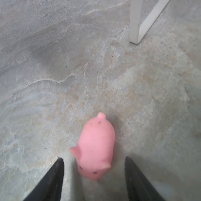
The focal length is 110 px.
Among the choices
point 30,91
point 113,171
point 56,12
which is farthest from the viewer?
point 56,12

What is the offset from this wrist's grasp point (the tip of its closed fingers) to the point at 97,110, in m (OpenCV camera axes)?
(0.003, -0.040, 0.028)

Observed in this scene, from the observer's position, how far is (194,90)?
11.4cm

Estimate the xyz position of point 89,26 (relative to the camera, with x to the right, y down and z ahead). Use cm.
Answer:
(-1.8, -10.5, 16.9)

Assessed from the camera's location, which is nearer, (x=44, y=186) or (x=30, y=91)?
(x=44, y=186)

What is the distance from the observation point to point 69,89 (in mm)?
136

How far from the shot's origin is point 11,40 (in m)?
0.187

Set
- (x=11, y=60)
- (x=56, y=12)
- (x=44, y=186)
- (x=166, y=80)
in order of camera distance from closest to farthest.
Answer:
(x=44, y=186)
(x=166, y=80)
(x=11, y=60)
(x=56, y=12)

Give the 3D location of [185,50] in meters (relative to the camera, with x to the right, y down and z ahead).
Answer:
(0.094, -0.052, 0.130)

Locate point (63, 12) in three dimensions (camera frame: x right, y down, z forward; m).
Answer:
(-0.063, -0.142, 0.190)

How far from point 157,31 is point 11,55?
8.53 inches

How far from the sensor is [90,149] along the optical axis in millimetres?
85

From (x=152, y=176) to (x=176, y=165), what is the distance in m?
0.021

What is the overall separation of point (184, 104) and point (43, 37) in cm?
20.8

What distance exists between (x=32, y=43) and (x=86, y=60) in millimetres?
103

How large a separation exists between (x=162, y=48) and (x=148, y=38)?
0.83 inches

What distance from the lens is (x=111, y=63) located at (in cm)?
13.9

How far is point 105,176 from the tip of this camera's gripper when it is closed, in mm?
17

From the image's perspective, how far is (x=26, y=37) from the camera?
0.600ft

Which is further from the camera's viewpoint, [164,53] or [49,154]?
[164,53]

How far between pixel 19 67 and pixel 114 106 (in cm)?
15.2

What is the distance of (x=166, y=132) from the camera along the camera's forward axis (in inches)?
4.15

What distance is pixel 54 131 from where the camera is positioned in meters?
0.121

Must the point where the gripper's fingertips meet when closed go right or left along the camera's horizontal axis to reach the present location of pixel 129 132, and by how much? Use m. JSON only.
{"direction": "right", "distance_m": 0.034}

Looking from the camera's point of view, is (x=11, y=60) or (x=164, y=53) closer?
(x=164, y=53)

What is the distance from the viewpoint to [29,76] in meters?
0.153

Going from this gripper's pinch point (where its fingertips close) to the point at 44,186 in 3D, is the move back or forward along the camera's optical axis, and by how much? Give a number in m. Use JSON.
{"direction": "back", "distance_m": 0.031}
